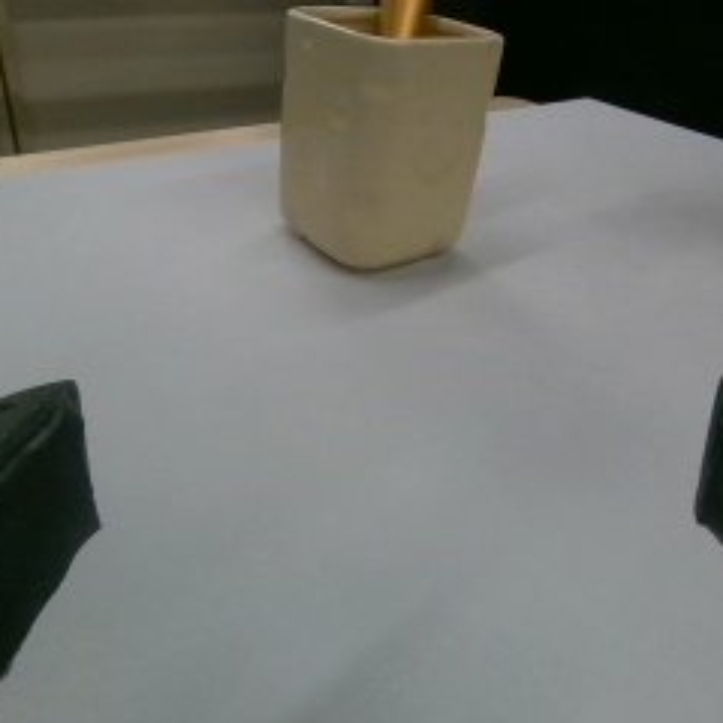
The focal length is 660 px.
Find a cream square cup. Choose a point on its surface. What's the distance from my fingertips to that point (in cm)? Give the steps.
Where the fingertips would meet: pixel (385, 405), depth ≈ 11.4 cm
Cream square cup: pixel (384, 112), depth ≈ 27.6 cm
Forward = object depth - fingertip depth = 27.6 - 11.4 = 16.2 cm
Right of the fingertips ≈ 1.4 cm
Down from the fingertips ≈ -11.3 cm
Total distance = sqrt(forward^2 + right^2 + down^2) = sqrt(16.2^2 + 1.4^2 + (-11.3)^2) = 19.8 cm
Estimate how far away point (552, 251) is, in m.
0.37
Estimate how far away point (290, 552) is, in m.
0.19
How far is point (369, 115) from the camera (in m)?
0.28
